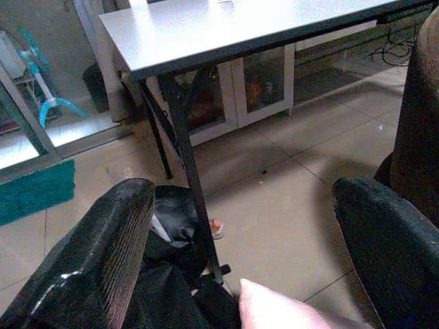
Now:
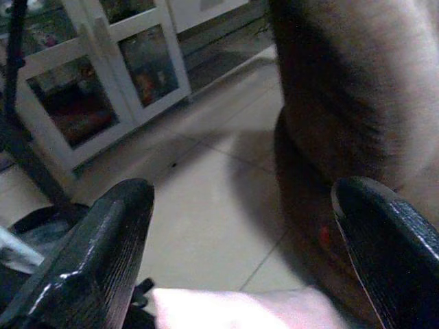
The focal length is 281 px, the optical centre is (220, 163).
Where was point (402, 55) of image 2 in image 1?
out of view
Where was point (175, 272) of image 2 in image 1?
[249, 267]
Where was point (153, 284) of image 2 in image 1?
[230, 270]
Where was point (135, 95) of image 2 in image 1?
[244, 101]
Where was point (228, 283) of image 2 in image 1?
[292, 292]
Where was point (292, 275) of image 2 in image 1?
[353, 307]
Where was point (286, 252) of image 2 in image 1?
[351, 284]
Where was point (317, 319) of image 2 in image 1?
out of view
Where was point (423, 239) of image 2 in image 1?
on the gripper
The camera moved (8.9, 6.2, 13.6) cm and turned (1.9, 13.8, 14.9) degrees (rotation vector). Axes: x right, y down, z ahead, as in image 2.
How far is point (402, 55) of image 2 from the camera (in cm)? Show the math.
In image 1: out of view, so can't triangulate
Depth by eye ≈ 29.8 cm
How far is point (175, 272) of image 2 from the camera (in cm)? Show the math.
In image 1: (249, 267)
Lens distortion: small
With the camera's turn undone = (249, 267) rotated by (-1.9, -13.8, -14.9) degrees = (209, 275)
Disparity in x = 209 − 175 = 34 px
Pixels from centre = 209 − 220 = -11 px
Depth = (focal length × move right − pixels from centre × move ahead) ÷ disparity = (281 × 8.9 − (-11) × 13.6) ÷ 34 = (2500.9 − (-149.6)) ÷ 34 = 2650.5 ÷ 34 = 78.0 cm
